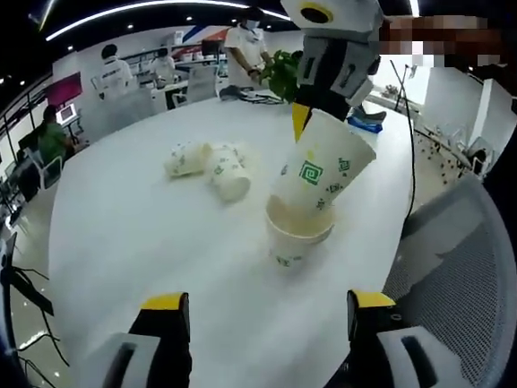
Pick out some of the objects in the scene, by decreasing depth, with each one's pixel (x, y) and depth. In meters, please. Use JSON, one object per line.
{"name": "white office chair", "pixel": [202, 81], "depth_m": 1.927}
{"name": "blue object", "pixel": [353, 121], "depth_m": 0.742}
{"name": "green potted plant", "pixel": [281, 75], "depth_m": 0.692}

